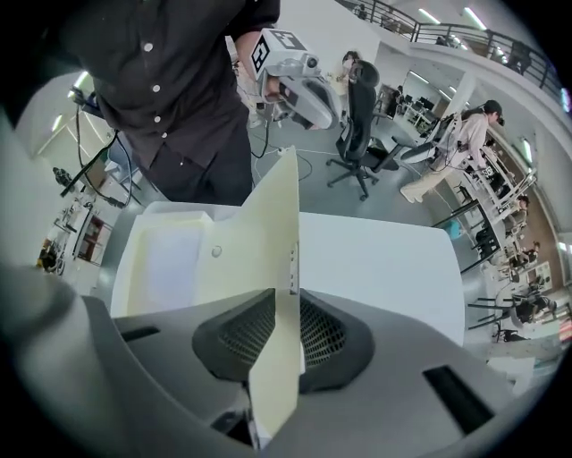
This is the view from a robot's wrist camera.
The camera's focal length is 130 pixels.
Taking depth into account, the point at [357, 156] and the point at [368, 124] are 25.1cm apart.
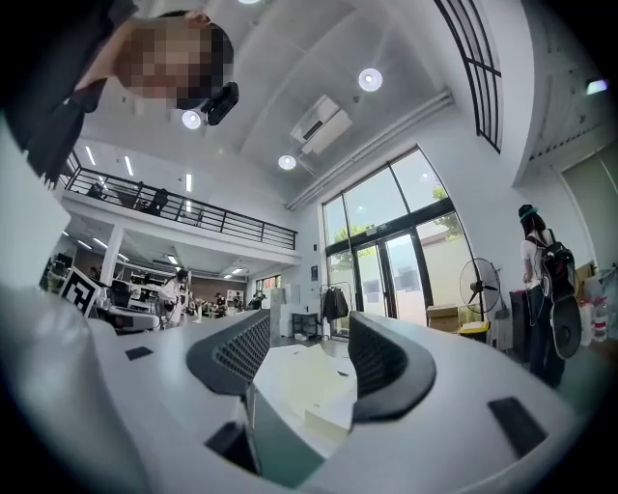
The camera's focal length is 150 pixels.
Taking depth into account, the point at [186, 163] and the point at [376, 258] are 605.9cm apart.
